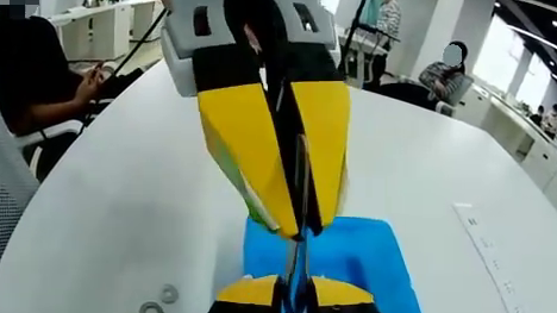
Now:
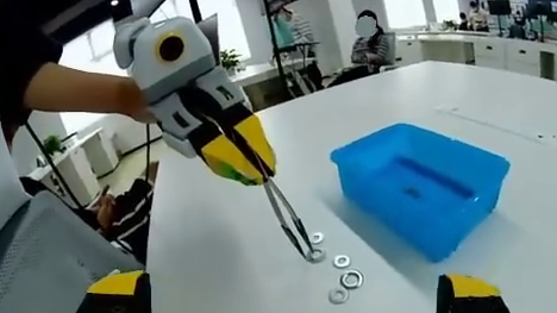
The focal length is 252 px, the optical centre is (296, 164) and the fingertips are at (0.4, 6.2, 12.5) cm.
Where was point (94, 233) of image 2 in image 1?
[11, 139]
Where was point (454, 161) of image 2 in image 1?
out of view
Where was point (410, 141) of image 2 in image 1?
[378, 251]
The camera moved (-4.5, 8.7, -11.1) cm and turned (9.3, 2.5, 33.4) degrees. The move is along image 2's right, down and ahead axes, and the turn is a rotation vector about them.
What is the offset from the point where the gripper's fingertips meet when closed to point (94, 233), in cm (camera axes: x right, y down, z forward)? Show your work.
Same point in image 1: (11, 139)
Lens distortion: too large to triangulate
Depth by eye ~ 21.2 cm
Right of the camera ~ -23.1 cm
Down from the camera ~ 8.0 cm
Offset = (right, down, depth) - fingertips = (-23.1, 8.0, 21.2) - (0.4, 6.2, 12.5) = (-23.5, 1.8, 8.7) cm
Is that point where the fingertips would close? no
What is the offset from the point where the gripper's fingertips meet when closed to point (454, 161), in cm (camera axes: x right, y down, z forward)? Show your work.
Same point in image 1: out of view, so can't triangulate
Depth by eye ~ 24.6 cm
Right of the camera ~ 17.9 cm
Down from the camera ~ -0.4 cm
Offset = (right, down, depth) - fingertips = (17.9, -0.4, 24.6) - (0.4, 6.2, 12.5) = (17.5, -6.6, 12.1) cm
Is that point where the fingertips would close? no
